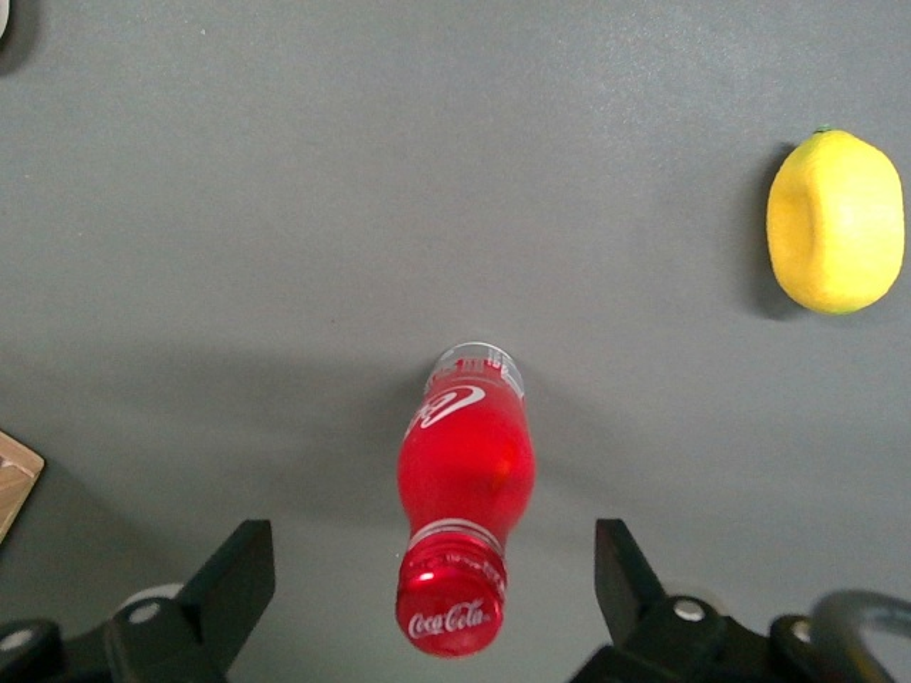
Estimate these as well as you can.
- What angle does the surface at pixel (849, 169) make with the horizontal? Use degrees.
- 29°.
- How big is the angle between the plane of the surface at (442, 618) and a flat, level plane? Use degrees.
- 4°.
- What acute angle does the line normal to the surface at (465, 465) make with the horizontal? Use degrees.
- 22°.
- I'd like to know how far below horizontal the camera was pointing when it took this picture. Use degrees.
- 78°.
